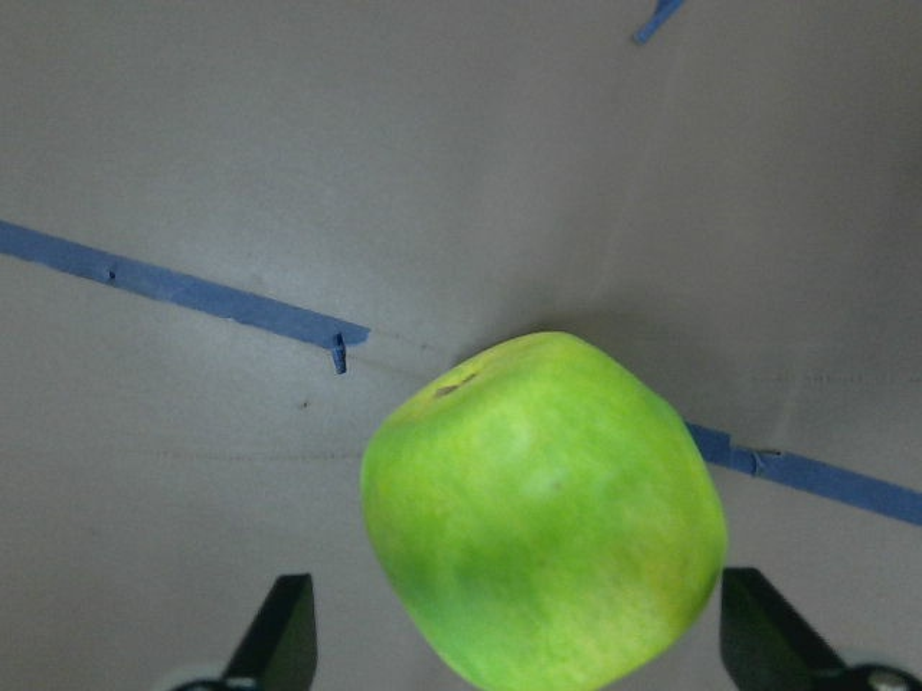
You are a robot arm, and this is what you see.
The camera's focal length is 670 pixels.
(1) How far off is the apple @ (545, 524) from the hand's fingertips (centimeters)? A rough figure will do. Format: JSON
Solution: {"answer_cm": 4}
